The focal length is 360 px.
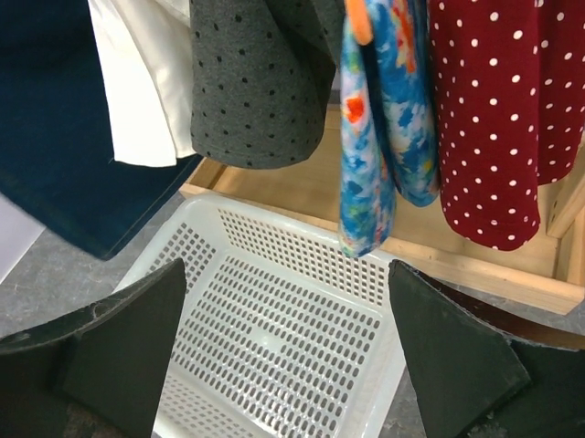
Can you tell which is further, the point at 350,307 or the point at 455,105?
the point at 350,307

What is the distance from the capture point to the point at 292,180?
613mm

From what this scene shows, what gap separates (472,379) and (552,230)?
456 mm

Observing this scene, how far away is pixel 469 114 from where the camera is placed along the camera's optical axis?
0.17m

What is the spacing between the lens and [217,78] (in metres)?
0.28

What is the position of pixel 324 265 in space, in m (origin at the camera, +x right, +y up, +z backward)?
(0.044, -0.059, -0.460)

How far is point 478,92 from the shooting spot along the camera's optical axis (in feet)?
0.54

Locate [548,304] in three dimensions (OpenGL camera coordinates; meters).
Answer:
(0.289, -0.095, -0.395)

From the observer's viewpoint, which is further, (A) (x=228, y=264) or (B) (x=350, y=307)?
(A) (x=228, y=264)

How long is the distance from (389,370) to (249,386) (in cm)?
20.5

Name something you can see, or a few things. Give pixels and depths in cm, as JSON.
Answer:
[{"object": "white basket", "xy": [274, 217], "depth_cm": 45.5}]

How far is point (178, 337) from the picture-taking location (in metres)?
0.51

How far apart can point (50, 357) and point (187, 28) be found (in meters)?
0.29

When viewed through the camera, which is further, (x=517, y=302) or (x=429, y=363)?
(x=517, y=302)

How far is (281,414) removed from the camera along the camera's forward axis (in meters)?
0.42

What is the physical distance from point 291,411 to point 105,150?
14.40 inches

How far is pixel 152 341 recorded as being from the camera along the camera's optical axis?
11.2cm

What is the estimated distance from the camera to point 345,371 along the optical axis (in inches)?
16.89
